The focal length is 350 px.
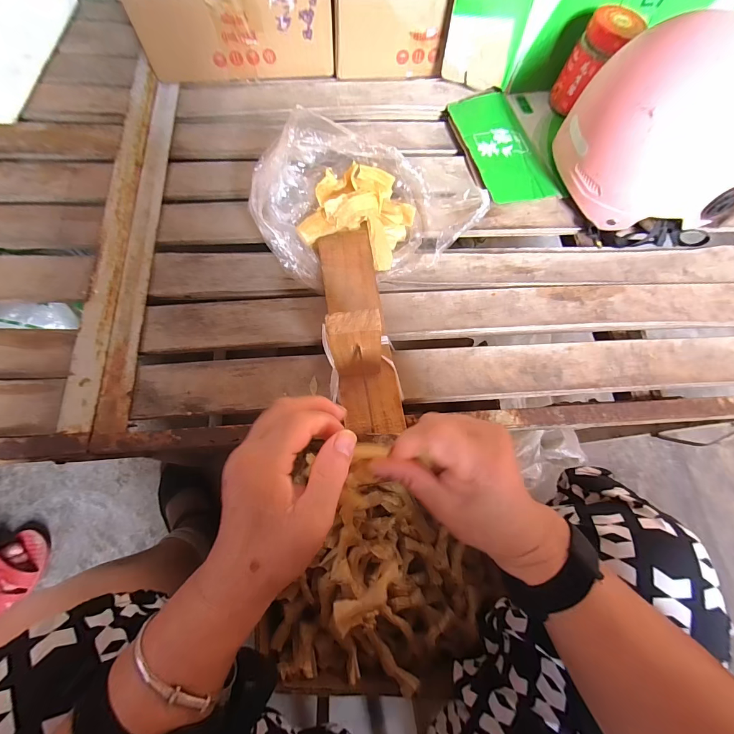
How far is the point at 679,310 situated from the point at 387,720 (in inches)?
30.19

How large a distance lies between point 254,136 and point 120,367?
0.369 metres

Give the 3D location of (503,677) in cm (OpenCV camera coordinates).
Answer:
(12.7, 28.9, 32.6)

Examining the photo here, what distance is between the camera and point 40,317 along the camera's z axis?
60.4 cm

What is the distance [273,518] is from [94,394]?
0.982ft

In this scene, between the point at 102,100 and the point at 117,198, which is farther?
the point at 102,100

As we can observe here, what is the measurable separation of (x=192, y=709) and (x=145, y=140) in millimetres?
627

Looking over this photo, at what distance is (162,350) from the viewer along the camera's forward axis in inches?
15.13

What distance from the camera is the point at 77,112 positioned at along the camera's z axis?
19.78 inches

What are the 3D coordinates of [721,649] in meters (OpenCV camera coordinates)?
(0.266, 0.212, 0.263)

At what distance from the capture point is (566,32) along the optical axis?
0.491 meters

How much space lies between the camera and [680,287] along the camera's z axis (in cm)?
43.7

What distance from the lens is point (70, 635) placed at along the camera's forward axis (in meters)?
0.245

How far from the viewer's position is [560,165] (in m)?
0.456

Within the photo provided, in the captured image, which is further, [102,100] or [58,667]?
[102,100]

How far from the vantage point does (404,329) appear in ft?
1.294

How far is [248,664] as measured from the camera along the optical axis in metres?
0.304

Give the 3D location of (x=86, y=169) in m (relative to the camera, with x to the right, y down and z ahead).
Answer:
(-0.376, -0.265, 0.464)

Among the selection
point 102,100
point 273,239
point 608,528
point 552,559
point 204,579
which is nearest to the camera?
point 204,579

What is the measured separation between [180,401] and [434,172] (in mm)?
439

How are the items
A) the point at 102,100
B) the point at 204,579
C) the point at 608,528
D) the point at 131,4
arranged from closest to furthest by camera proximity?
the point at 204,579, the point at 608,528, the point at 131,4, the point at 102,100

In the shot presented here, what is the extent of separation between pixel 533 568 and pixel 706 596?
15.9 cm

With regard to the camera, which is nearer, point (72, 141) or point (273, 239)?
point (273, 239)
